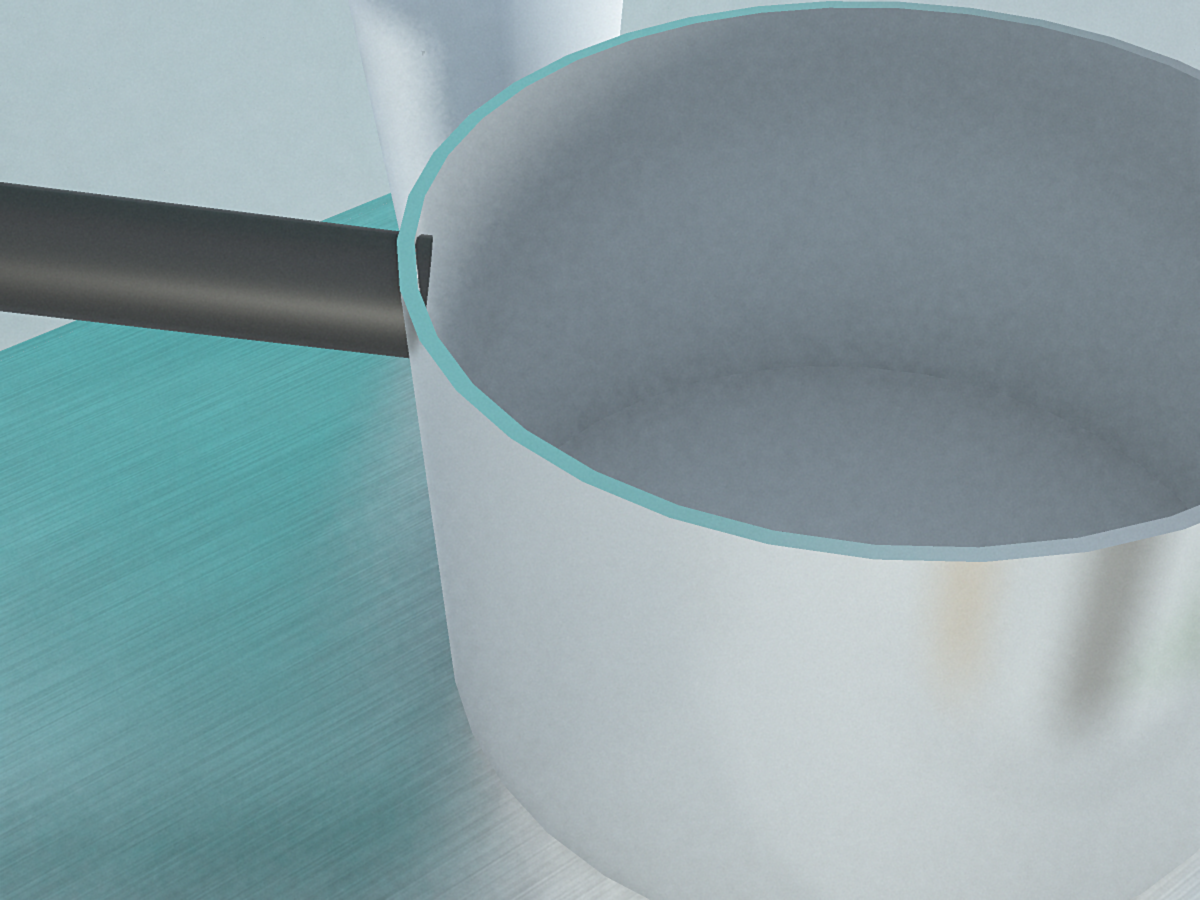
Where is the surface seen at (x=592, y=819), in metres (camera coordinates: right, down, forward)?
(-0.001, 0.064, 0.323)

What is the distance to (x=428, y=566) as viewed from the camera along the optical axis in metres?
0.394

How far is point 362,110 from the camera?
2.910 m

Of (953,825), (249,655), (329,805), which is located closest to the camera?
(953,825)

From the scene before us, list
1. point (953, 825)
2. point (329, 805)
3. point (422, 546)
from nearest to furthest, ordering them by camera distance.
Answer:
point (953, 825) → point (329, 805) → point (422, 546)

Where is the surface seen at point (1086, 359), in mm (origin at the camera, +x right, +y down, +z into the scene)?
(108, -20, 409)

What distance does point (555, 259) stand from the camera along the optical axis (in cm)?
38.8

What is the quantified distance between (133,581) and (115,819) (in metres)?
0.064

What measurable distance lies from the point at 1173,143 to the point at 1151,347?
4.7 centimetres

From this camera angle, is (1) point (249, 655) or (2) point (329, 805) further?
(1) point (249, 655)

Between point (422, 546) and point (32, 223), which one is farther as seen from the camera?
point (422, 546)

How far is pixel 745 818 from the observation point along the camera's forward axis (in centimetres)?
30.0

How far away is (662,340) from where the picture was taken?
0.423m

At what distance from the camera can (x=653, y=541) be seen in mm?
268

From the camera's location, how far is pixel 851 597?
261mm

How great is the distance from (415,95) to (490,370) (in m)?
0.074

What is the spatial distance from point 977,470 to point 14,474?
21.7 cm

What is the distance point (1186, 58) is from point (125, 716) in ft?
9.530

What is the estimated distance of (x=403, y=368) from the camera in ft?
1.470

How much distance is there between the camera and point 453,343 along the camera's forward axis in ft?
1.170

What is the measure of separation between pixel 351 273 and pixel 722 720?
0.098 metres

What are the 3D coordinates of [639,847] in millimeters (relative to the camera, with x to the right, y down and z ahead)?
(7, 68, 319)
